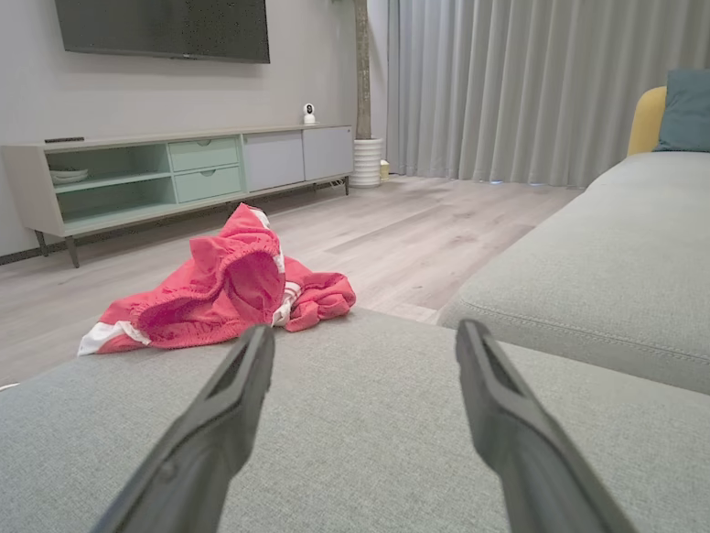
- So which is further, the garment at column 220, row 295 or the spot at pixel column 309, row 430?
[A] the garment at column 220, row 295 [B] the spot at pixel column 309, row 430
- [A]
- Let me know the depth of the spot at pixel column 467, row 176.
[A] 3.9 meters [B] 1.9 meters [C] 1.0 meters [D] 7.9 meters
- [A]
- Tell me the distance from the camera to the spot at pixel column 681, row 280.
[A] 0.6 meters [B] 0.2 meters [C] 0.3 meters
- [A]
